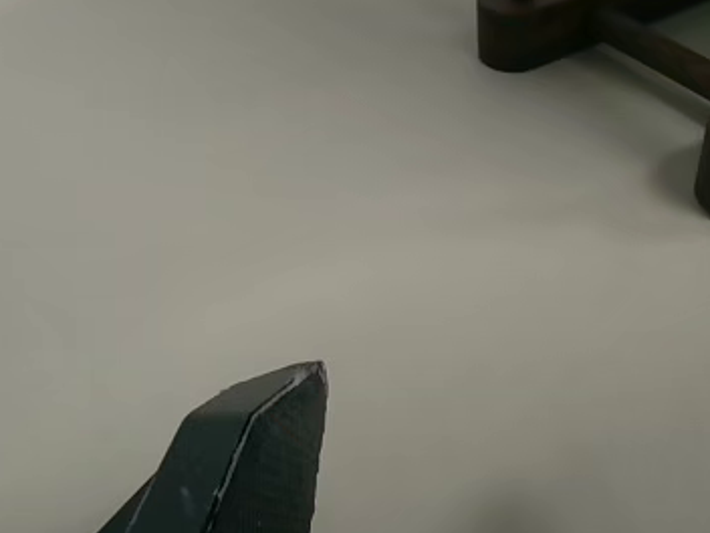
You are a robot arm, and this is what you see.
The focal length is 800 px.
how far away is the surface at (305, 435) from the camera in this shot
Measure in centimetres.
9.5 cm
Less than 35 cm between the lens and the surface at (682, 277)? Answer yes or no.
yes
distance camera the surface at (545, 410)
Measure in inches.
5.6 in
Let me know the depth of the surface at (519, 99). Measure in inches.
9.2 in
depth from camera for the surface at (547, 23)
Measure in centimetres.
24.1 cm
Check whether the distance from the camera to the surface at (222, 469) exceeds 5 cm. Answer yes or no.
yes
